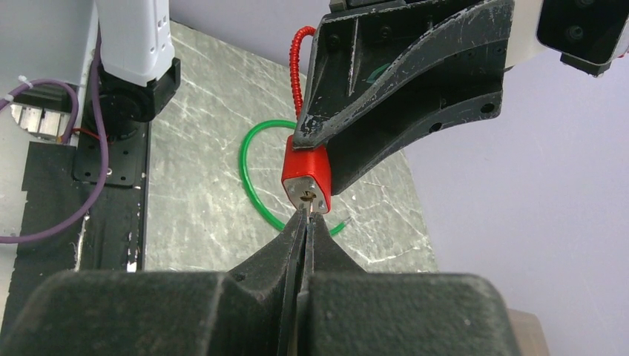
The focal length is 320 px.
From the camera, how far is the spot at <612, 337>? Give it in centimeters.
58.3 centimeters

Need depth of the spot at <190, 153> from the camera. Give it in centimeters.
52.9 centimeters

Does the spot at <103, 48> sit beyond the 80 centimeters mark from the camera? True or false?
false

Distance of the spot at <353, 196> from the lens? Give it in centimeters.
74.9 centimeters

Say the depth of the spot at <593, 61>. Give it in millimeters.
164 millimeters

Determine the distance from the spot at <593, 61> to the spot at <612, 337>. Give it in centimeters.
67.4 centimeters

